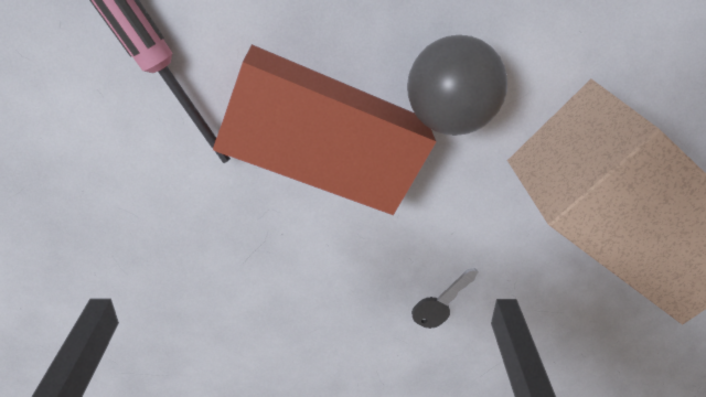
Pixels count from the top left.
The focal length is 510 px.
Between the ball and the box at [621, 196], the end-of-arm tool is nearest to the ball.
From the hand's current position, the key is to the right.
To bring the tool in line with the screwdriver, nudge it left.
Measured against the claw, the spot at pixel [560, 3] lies right.
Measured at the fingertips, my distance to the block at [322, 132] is 0.101 metres.
